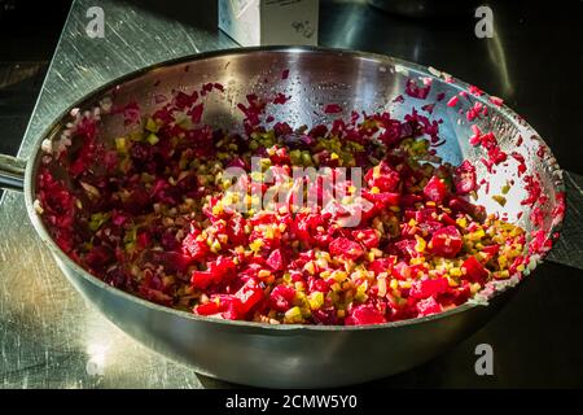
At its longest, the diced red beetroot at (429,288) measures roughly 0.8 inches.
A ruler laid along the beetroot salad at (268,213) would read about 11.3 inches.
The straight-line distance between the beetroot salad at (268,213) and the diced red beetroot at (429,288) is 4.5 inches.
